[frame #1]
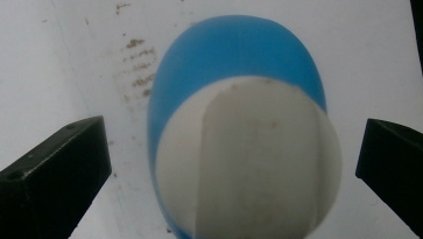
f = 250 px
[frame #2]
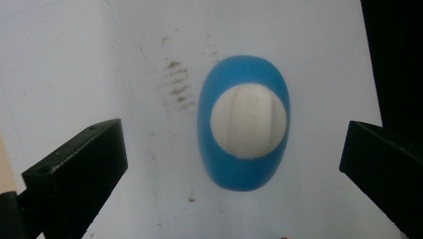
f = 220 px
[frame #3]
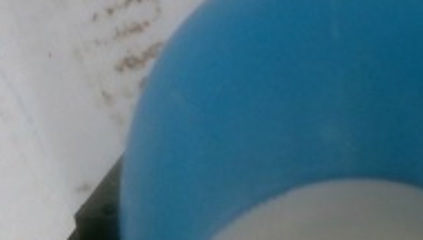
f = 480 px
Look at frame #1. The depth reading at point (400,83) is 22 centimetres.
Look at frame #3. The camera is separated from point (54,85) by 23 centimetres.
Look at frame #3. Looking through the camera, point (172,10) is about 21 centimetres away.
